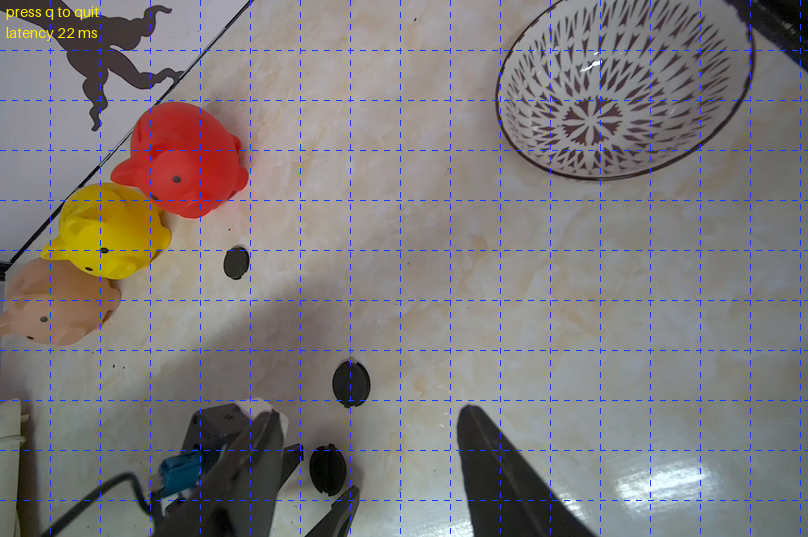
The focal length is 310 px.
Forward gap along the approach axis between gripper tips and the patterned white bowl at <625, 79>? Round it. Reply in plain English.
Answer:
The patterned white bowl at <625, 79>: 7 inches.
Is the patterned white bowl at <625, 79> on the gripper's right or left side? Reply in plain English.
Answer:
Hmm, right.
